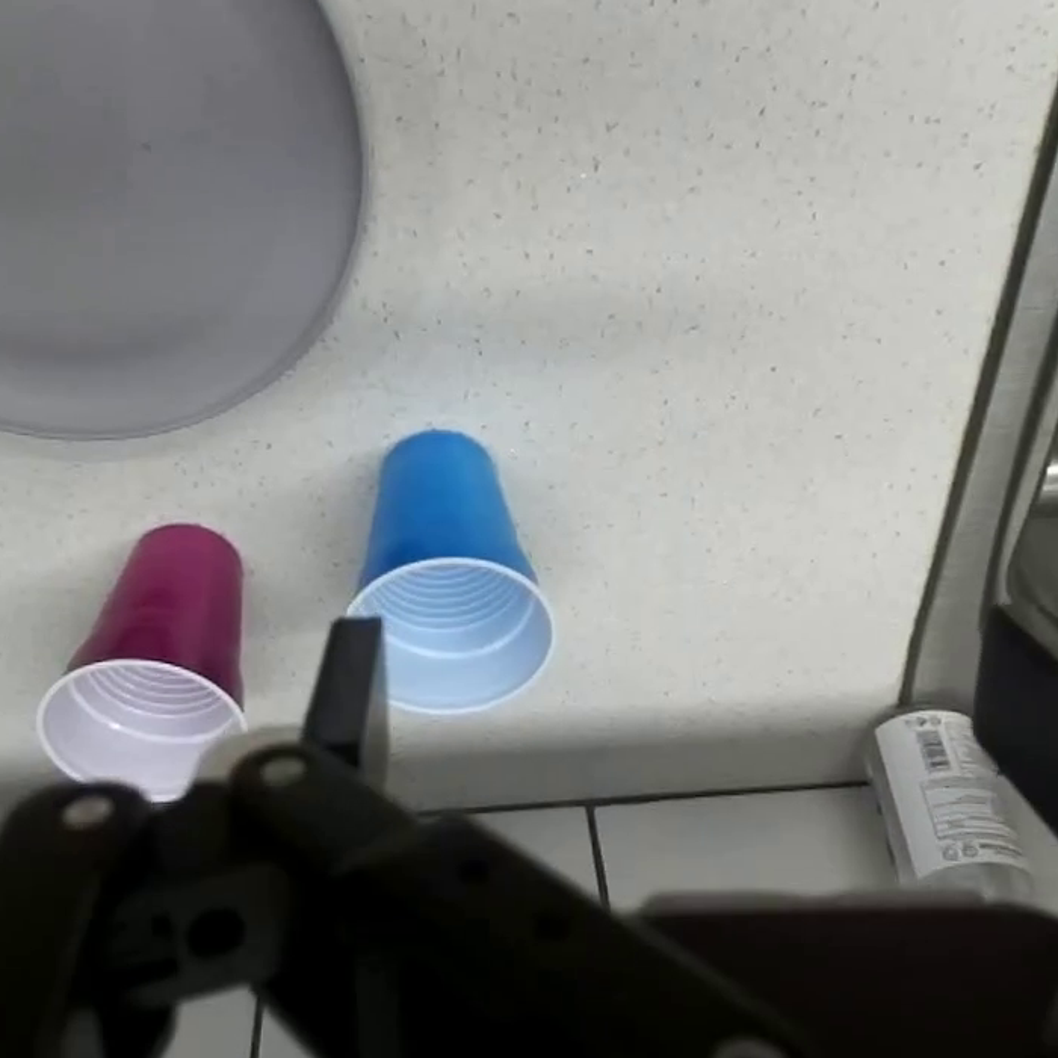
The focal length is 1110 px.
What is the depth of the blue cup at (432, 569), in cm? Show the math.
Real span ≈ 12.6 cm
Edge pixels: (388, 454), (486, 708)
Span in pixels = √((486 - 388)² + (708 - 454)²) = 272 px
Distance = focal length × real span / span in pixels = 1110 × 12.6 / 272 = 51.4 cm
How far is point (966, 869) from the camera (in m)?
0.578
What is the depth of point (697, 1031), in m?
0.073
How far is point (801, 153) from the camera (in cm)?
45.4
